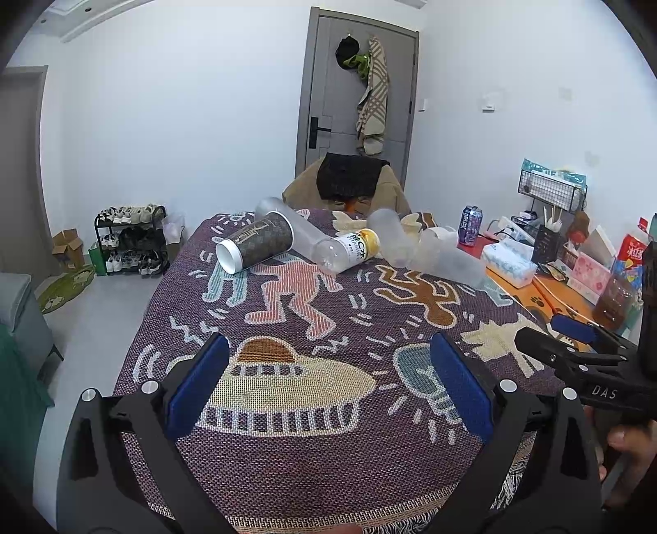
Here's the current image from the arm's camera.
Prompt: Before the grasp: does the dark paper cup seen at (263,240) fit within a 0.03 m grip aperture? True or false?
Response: false

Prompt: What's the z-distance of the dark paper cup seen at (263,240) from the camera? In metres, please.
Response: 0.44 m

